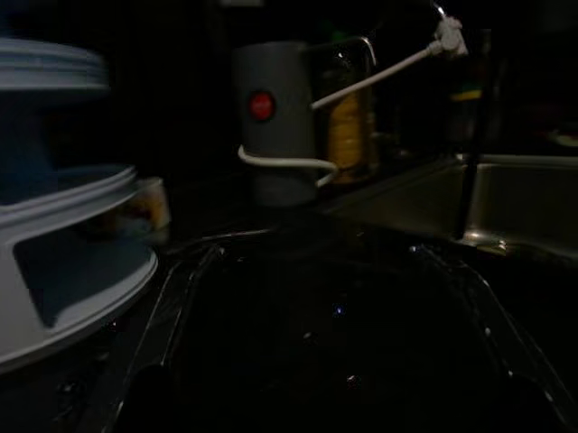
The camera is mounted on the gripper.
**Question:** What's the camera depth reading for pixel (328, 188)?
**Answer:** Measured from the camera, pixel (328, 188) is 70.1 centimetres away.

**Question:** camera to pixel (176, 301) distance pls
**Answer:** By my estimate, pixel (176, 301) is 7.7 centimetres from the camera.

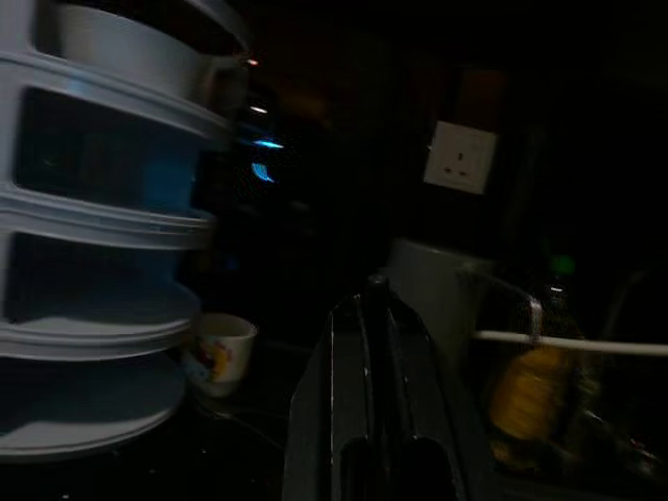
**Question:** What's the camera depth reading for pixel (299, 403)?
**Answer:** Measured from the camera, pixel (299, 403) is 7.5 centimetres away.

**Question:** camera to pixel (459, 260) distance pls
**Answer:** By my estimate, pixel (459, 260) is 47.3 centimetres from the camera.

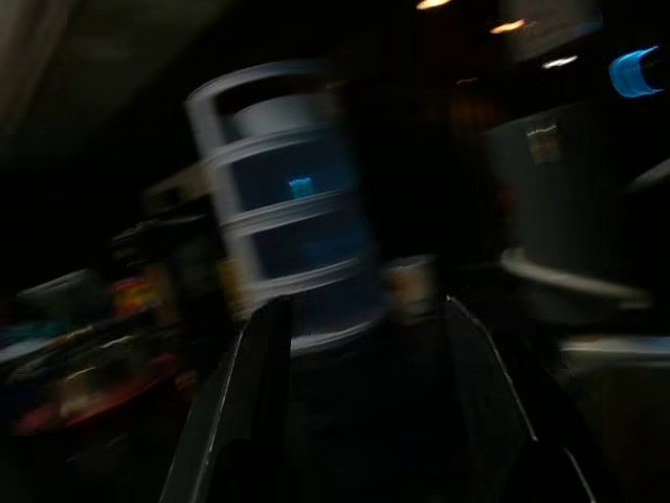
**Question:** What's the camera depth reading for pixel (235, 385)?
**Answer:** Measured from the camera, pixel (235, 385) is 7.4 centimetres away.

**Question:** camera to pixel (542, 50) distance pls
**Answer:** By my estimate, pixel (542, 50) is 53.4 centimetres from the camera.

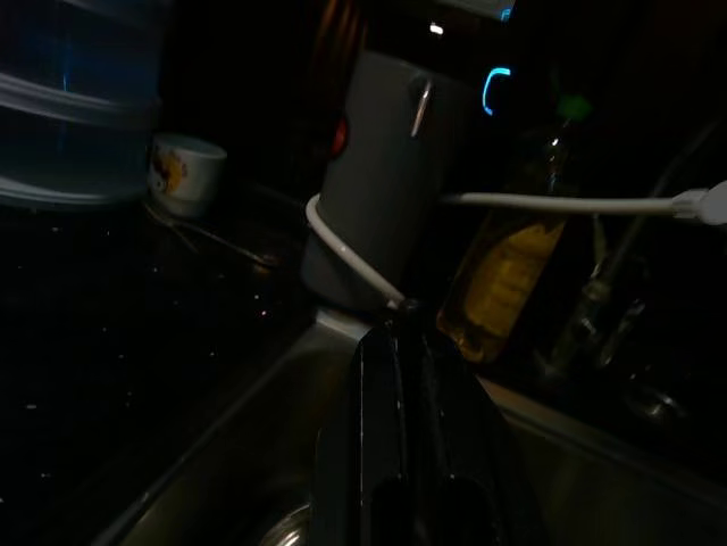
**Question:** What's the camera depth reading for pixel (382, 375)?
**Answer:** Measured from the camera, pixel (382, 375) is 8.2 centimetres away.

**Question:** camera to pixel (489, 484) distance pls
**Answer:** By my estimate, pixel (489, 484) is 6.5 centimetres from the camera.

